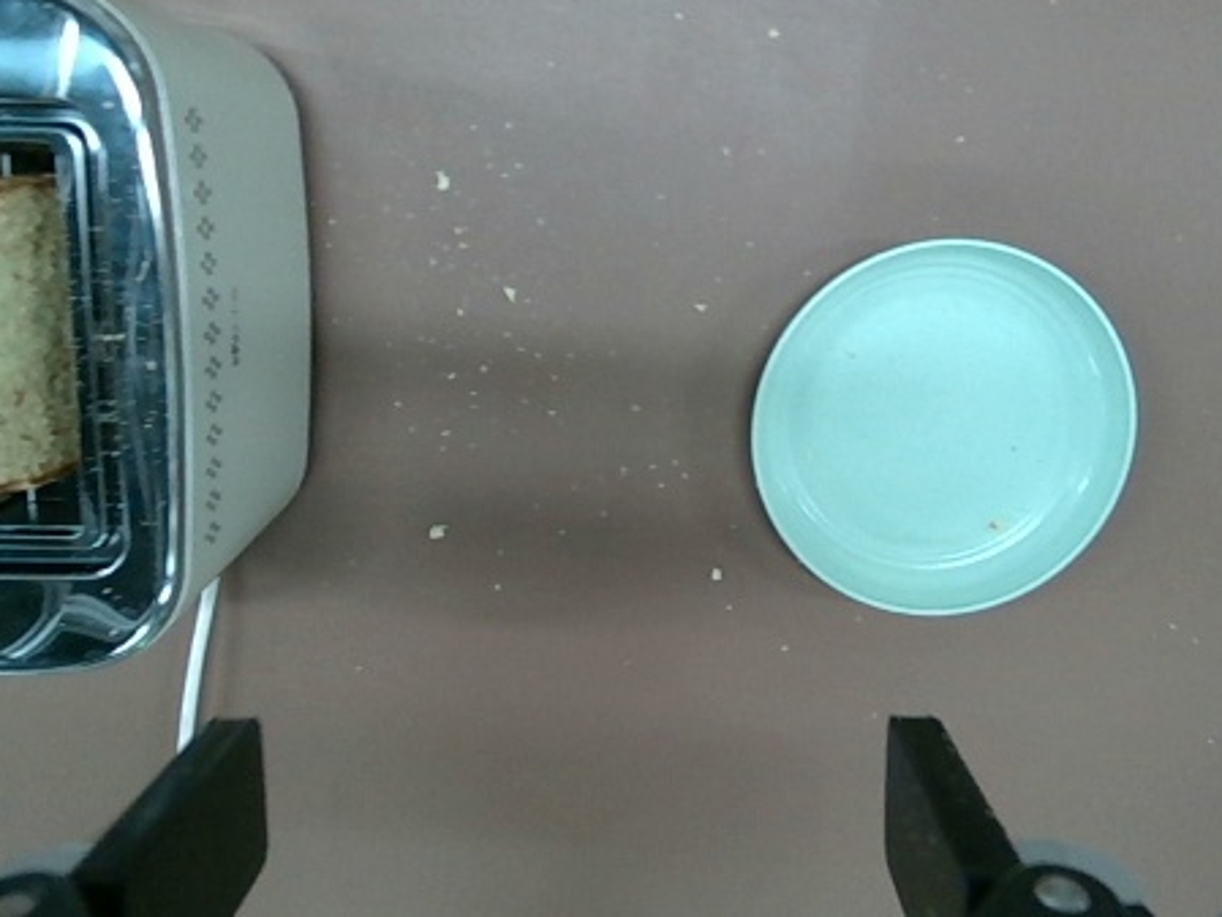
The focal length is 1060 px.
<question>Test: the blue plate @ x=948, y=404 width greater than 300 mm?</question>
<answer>no</answer>
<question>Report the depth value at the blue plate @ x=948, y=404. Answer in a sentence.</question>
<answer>That's 553 mm.</answer>
